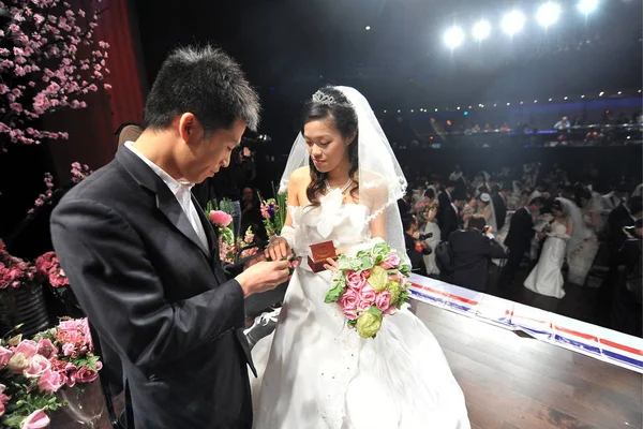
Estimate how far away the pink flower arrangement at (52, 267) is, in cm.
246.1
